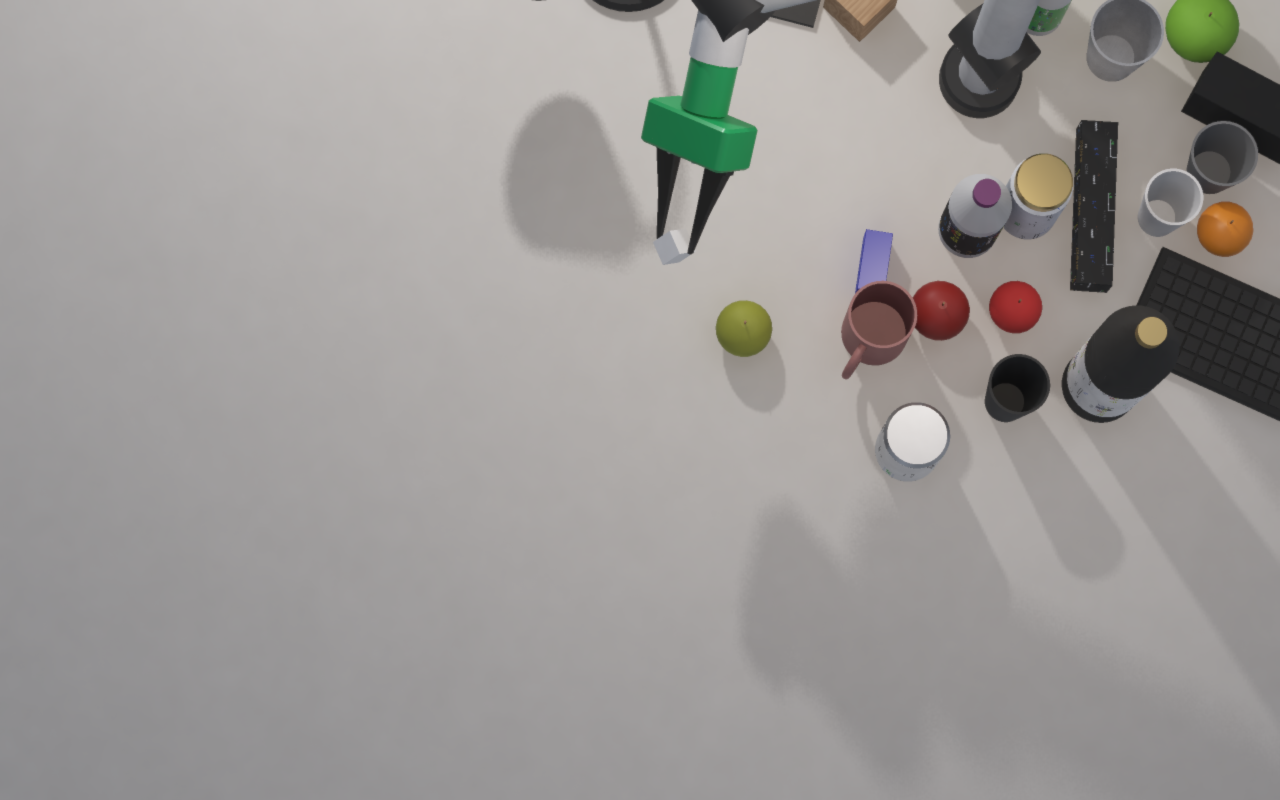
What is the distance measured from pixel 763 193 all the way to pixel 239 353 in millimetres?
633

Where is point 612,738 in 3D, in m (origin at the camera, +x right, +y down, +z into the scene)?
(-0.031, 0.379, 2.927)

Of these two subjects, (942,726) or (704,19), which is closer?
(704,19)

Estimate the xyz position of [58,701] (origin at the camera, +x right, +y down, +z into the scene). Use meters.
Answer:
(-0.653, 0.339, 2.933)

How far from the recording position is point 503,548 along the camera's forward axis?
296.4 centimetres

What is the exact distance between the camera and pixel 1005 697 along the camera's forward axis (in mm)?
2935

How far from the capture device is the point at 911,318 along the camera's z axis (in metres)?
2.937

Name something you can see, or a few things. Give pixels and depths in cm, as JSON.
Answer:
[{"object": "bottle", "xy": [1120, 364], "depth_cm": 274.4}, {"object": "can", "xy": [912, 441], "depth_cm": 287.4}]

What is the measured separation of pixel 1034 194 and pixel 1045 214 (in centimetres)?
3.0

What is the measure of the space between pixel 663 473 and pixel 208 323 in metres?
0.552

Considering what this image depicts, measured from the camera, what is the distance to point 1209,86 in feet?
9.772

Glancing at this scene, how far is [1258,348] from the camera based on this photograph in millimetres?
2990

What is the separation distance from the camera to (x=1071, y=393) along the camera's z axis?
2950mm

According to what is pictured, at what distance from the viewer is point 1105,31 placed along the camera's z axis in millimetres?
3052

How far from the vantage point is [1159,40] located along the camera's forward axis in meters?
2.965

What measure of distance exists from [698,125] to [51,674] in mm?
967

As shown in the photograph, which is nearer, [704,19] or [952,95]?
[704,19]
